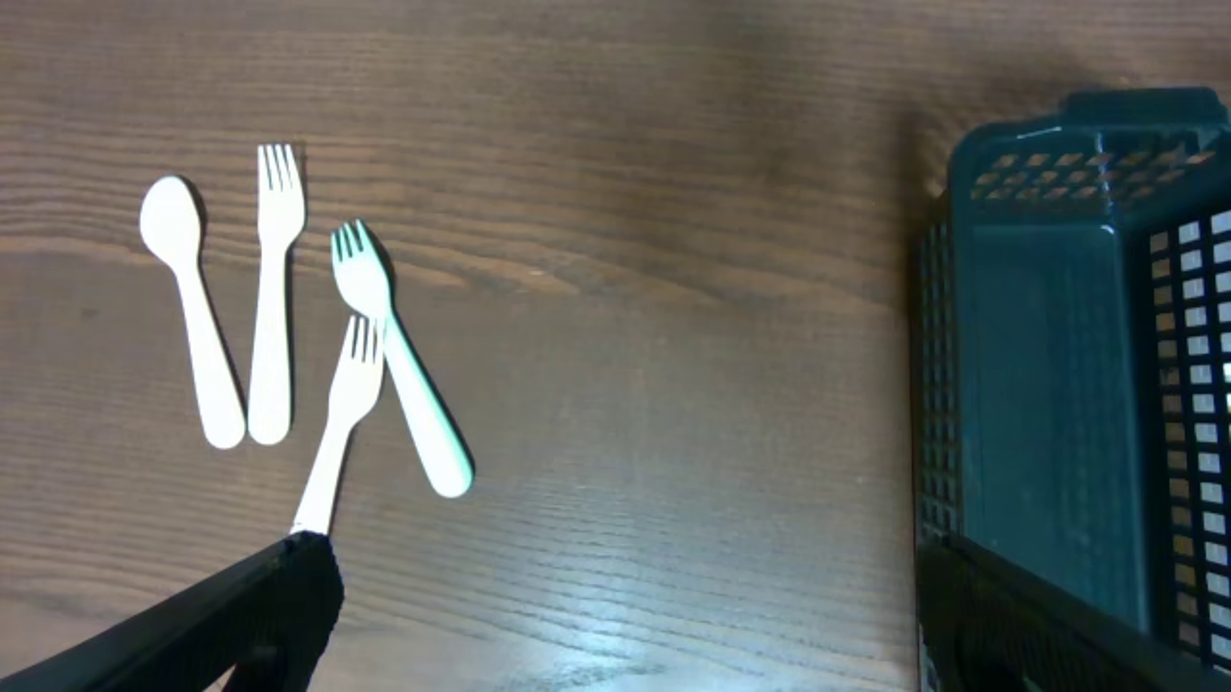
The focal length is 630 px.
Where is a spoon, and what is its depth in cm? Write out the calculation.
Pixel: (168, 208)
Opposite edges: (156, 182), (238, 440)
Apparent size = √((238 - 156)² + (440 - 182)²) = 271 px
Real size ≈ 15.8 cm
Distance = focal length · real size / apparent size = 630 · 15.8 / 271 = 36.7 cm
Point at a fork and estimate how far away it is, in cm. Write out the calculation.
Pixel: (360, 275)
Opposite edges: (340, 229), (458, 494)
Apparent size = √((458 - 340)² + (494 - 229)²) = 290 px
Real size ≈ 15.9 cm
Distance = focal length · real size / apparent size = 630 · 15.9 / 290 = 34.5 cm
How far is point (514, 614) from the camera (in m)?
0.32
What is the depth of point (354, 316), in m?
0.34
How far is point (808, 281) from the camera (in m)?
0.32
